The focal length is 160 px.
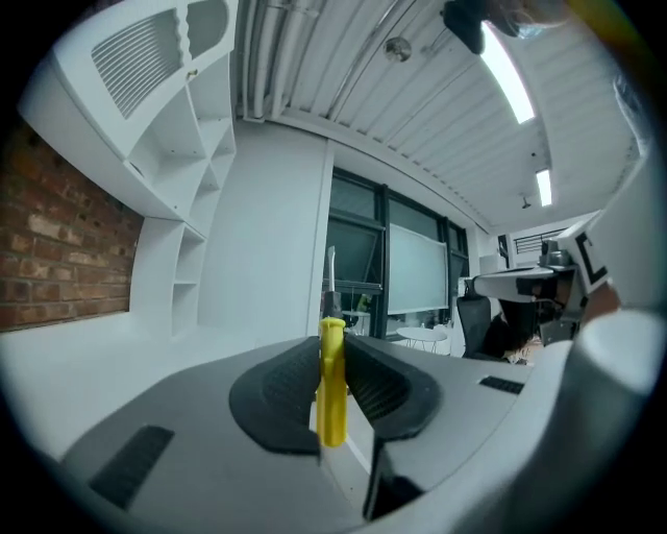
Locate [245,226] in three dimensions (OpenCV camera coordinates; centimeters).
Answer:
(-66.5, -28.7, 108.6)

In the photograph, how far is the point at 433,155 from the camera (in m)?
1.649

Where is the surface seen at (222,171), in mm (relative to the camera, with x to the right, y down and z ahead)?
(-688, -580, 774)

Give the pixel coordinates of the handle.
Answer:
[330, 380]

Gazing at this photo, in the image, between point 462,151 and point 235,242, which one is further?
point 462,151

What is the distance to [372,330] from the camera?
1.784 m

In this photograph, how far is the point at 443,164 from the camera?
1742 millimetres

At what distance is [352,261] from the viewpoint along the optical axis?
1799 millimetres

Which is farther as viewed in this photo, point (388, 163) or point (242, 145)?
point (388, 163)

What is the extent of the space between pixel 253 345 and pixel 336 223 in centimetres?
144.5

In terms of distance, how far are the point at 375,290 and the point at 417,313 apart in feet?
3.307

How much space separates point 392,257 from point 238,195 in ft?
6.165

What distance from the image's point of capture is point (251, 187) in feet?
3.693

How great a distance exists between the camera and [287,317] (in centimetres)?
114.8

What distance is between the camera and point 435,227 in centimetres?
273.2

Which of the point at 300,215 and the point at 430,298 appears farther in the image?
the point at 430,298

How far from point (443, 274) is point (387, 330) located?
1.651 meters

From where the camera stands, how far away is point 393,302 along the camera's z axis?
196.4cm
